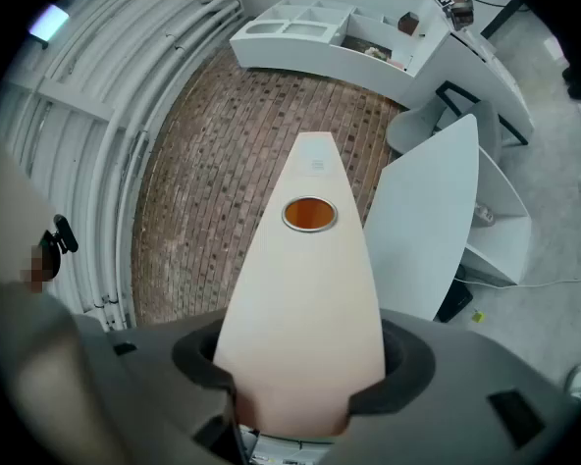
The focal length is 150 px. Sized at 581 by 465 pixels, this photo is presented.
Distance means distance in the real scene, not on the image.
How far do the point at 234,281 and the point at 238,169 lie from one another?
2.369 ft

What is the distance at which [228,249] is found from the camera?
916 mm

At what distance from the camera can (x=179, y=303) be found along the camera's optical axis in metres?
1.01

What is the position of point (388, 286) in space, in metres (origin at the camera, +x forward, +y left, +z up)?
(0.395, -0.306, -0.172)

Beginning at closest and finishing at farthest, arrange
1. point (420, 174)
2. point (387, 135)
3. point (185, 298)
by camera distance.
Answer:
1. point (420, 174)
2. point (387, 135)
3. point (185, 298)

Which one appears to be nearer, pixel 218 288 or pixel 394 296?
pixel 394 296

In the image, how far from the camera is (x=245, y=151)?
2.822 feet

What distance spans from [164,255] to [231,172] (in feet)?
2.80

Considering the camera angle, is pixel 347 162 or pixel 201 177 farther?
pixel 201 177

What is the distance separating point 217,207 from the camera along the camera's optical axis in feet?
2.97

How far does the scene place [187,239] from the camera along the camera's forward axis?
0.95 m

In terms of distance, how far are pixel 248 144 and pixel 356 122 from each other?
705mm

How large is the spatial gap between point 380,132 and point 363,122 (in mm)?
128

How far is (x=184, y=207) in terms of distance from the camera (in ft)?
3.07

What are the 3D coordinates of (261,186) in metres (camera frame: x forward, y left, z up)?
(0.864, 0.175, 0.274)

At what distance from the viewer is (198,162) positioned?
0.90 meters

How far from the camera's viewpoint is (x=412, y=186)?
409 millimetres
